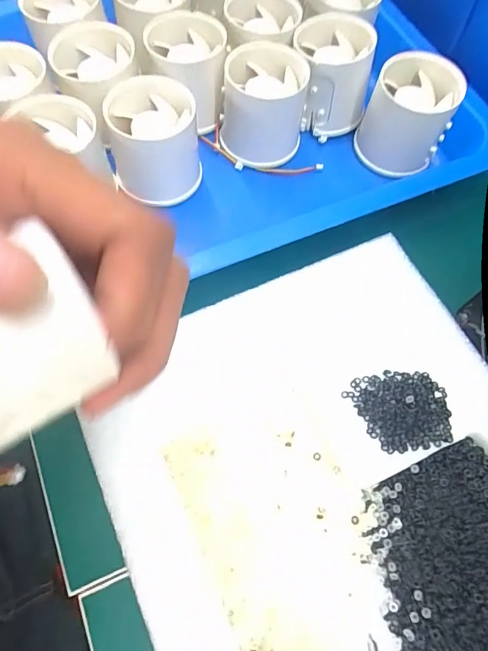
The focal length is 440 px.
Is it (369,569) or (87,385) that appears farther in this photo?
(369,569)

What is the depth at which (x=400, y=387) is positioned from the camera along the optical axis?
8.05 inches

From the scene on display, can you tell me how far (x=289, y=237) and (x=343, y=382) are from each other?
0.086 meters

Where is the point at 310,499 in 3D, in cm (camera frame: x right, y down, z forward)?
(3.0, 7.9, 20.0)

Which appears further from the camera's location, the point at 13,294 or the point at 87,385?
the point at 87,385

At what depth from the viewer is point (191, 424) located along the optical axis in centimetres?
20.6

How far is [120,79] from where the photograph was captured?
256 millimetres

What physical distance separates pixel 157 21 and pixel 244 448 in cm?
27.4

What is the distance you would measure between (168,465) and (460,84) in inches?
10.97

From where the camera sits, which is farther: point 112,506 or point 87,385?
point 112,506

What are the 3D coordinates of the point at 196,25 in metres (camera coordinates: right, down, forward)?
(-0.031, -0.193, 0.283)

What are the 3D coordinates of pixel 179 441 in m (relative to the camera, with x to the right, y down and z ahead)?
(-0.030, 0.054, 0.203)

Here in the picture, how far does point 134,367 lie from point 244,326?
0.092 metres

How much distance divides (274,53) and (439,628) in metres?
0.316

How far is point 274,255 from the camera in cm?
24.5

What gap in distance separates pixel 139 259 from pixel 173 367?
0.100m

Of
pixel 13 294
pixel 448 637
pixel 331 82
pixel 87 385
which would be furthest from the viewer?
pixel 331 82

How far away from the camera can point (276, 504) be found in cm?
20.0

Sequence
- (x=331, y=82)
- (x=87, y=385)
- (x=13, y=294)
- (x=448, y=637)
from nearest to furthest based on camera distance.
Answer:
(x=13, y=294) → (x=87, y=385) → (x=448, y=637) → (x=331, y=82)

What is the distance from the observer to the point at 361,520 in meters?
0.196

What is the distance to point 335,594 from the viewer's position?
183mm

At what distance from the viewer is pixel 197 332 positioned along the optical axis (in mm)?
216

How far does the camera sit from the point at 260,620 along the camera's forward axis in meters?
0.178
